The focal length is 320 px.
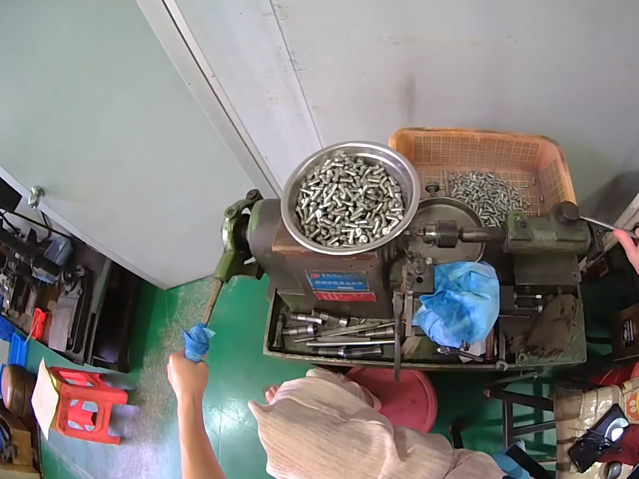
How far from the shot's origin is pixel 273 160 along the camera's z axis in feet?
3.32

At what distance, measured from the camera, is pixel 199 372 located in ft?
1.39

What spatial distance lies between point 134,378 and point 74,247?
1108mm

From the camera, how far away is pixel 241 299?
1558 millimetres

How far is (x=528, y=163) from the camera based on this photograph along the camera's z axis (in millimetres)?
643

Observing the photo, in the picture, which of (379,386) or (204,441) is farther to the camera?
(379,386)

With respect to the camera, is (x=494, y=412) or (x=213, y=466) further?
(x=494, y=412)

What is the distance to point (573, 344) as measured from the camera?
1.509ft

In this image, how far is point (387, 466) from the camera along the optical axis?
0.31 metres

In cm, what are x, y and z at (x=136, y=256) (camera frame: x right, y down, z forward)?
(-88.5, 6.4, 133.4)

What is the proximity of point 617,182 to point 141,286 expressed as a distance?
8.151 ft

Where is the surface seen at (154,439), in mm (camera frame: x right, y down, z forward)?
(-971, 1067, 1325)

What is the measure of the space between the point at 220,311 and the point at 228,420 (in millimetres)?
545

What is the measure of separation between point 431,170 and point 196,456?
2.516ft

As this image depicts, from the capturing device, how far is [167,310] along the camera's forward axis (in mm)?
1691

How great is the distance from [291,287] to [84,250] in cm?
211.1

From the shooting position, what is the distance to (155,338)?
1.65 meters

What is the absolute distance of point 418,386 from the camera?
82.0 cm

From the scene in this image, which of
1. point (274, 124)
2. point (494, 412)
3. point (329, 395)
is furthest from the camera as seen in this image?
point (494, 412)

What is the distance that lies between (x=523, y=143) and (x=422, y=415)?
0.78m

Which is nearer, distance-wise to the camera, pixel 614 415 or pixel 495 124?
pixel 614 415

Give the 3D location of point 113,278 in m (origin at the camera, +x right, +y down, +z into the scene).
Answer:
(-1.312, 0.210, 1.672)

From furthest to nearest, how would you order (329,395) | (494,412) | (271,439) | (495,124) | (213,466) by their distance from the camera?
1. (494,412)
2. (495,124)
3. (329,395)
4. (271,439)
5. (213,466)
